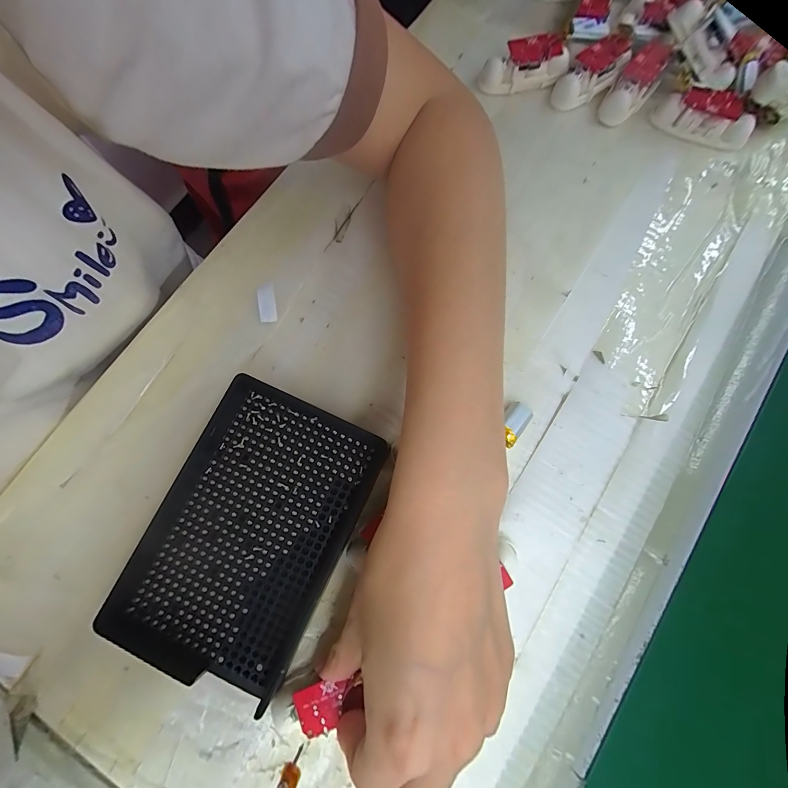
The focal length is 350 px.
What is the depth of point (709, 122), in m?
0.223
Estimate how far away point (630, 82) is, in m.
0.217
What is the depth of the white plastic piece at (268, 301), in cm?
22.2
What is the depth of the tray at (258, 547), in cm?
18.7
